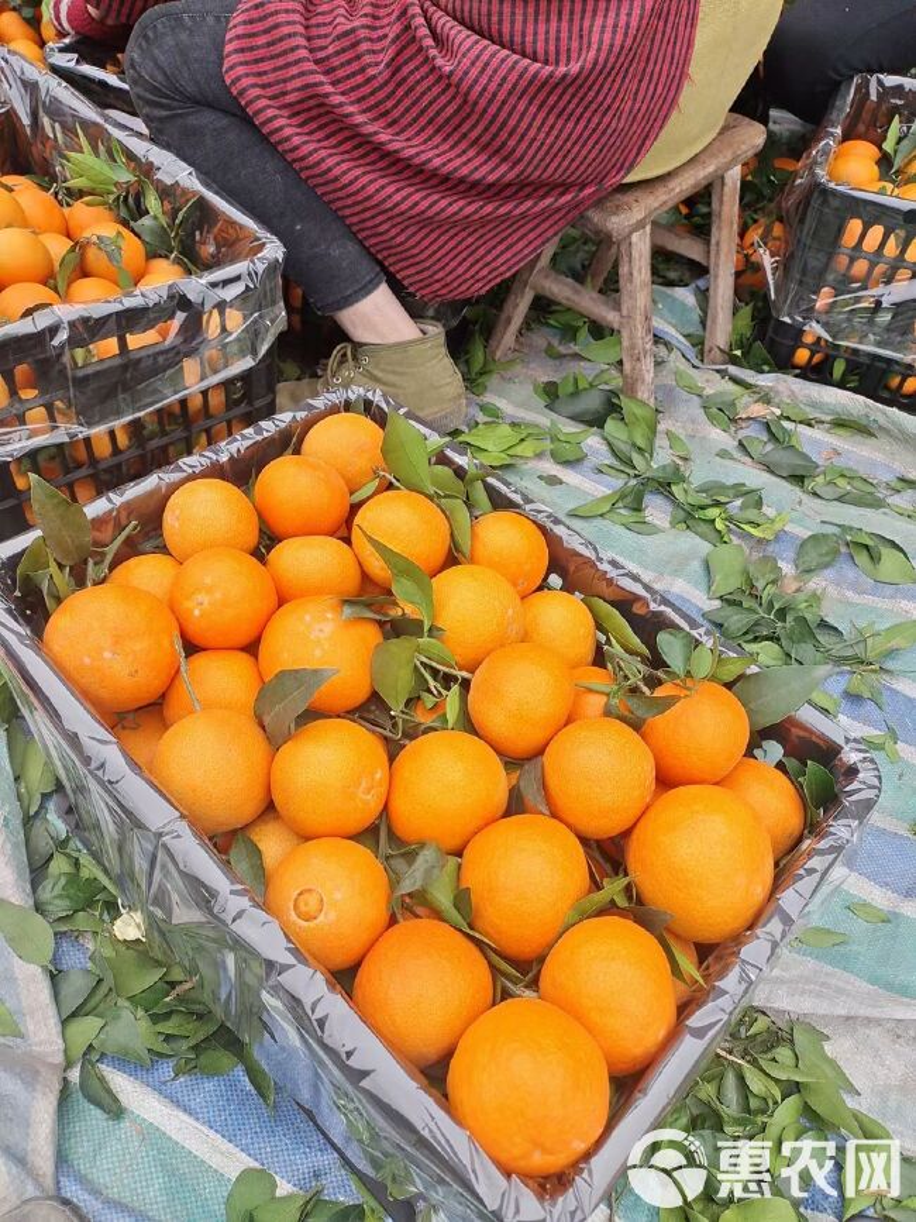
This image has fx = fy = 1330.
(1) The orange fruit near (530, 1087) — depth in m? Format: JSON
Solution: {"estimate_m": 0.7}
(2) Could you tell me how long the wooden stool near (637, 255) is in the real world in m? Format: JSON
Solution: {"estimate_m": 0.4}
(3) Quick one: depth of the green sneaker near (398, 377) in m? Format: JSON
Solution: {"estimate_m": 1.3}
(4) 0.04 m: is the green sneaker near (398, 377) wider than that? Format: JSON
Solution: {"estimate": true}
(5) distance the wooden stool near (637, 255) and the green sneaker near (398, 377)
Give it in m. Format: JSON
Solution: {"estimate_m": 0.3}
